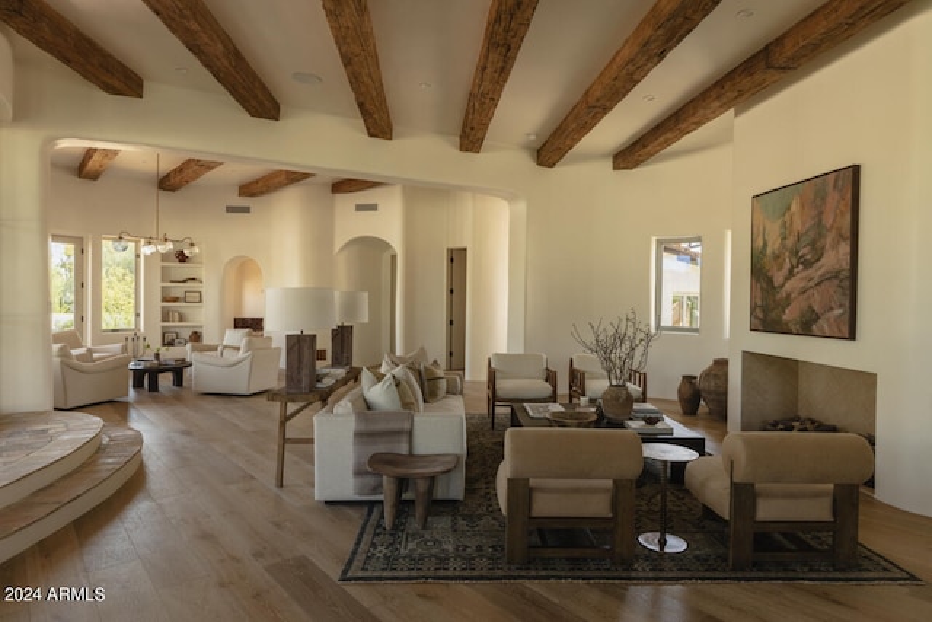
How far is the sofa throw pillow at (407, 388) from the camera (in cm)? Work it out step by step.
Opposite edges: (399, 365), (418, 412)
Real size ≈ 40.7 cm
Apparent size = √((418 - 399)² + (412 - 365)²) = 51 px
Focal length ≈ 490 px
Depth = focal length × real size / apparent size = 490 × 40.7 / 51 = 391.0 cm
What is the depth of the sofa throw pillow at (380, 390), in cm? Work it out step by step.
Opposite edges: (387, 374), (397, 411)
Real size ≈ 27.5 cm
Apparent size = √((397 - 387)² + (411 - 374)²) = 38 px
Depth = focal length × real size / apparent size = 490 × 27.5 / 38 = 354.6 cm
